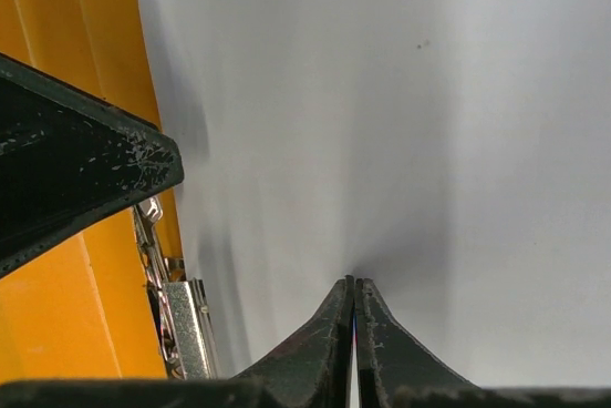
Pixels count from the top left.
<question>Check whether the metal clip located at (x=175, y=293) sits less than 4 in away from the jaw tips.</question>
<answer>yes</answer>
